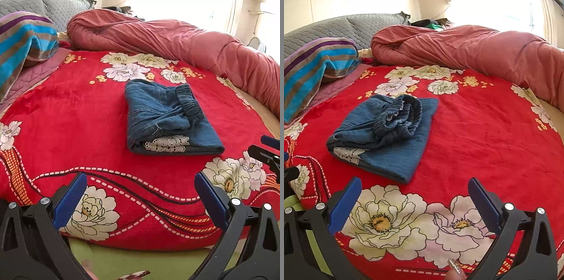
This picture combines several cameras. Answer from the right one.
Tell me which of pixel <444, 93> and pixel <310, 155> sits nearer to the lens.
pixel <310, 155>
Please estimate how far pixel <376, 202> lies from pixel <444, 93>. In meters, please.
0.354
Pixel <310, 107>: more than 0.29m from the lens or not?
Yes.
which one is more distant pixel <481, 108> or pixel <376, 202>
pixel <481, 108>
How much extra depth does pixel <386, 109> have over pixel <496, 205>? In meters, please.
0.191
